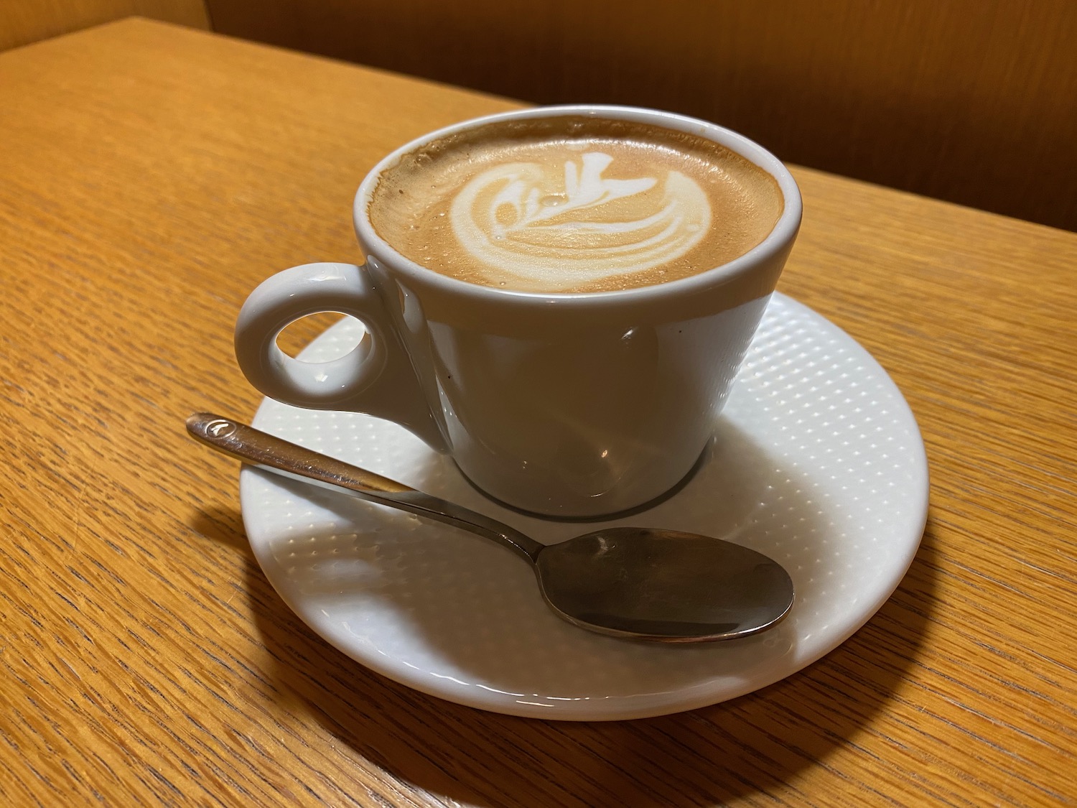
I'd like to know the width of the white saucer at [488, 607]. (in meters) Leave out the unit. 0.132
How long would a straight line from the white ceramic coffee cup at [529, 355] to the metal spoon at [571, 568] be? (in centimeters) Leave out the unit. 4.3
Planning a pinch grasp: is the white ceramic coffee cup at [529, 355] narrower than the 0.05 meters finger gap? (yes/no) no
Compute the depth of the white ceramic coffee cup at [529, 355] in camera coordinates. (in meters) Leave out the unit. 0.216
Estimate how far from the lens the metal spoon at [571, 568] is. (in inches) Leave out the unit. 8.8
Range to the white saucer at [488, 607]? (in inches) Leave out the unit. 8.7
